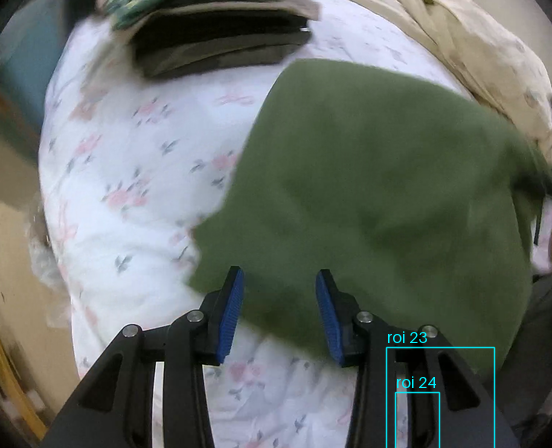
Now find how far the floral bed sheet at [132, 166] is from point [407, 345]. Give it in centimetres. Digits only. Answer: 25.9
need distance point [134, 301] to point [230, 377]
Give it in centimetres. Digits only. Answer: 10.6
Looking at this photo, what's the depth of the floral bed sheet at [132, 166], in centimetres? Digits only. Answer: 19.3
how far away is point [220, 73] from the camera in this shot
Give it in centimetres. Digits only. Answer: 24.8
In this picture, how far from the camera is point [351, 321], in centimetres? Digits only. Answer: 7.8
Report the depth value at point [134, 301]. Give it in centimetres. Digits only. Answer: 15.7
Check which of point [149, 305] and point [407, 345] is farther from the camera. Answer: point [149, 305]
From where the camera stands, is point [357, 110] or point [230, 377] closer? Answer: point [357, 110]
